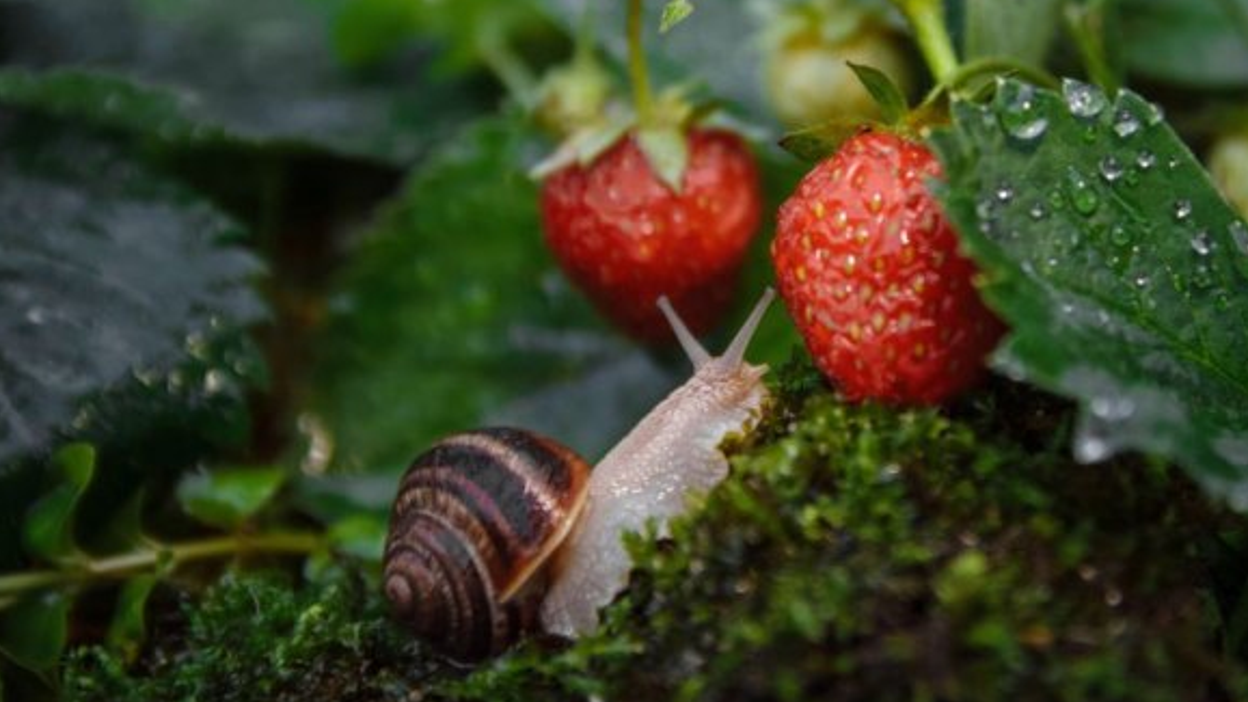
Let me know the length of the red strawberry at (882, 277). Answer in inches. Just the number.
1.3

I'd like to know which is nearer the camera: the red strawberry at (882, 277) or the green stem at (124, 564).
red strawberry

